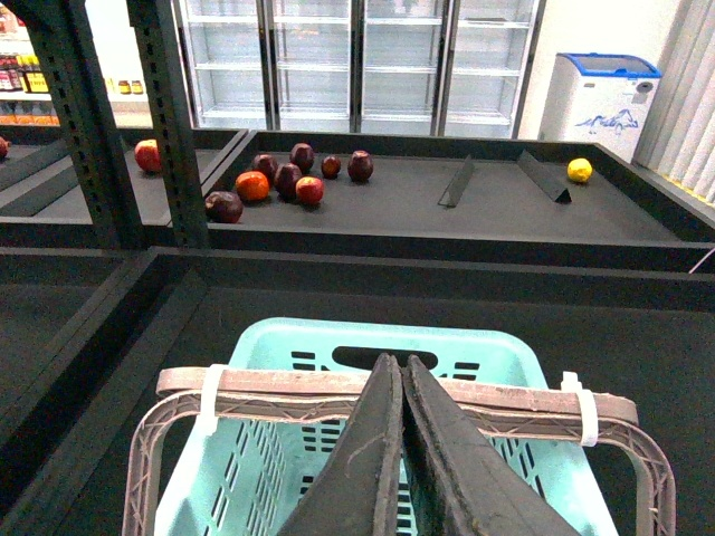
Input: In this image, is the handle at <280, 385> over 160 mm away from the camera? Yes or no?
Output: yes
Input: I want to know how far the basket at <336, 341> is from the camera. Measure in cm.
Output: 45.1 cm
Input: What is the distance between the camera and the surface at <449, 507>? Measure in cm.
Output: 6.1 cm
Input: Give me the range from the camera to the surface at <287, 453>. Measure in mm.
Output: 495 mm
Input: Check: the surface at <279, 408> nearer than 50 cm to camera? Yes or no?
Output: yes
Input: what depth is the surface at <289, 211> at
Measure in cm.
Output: 118.5 cm
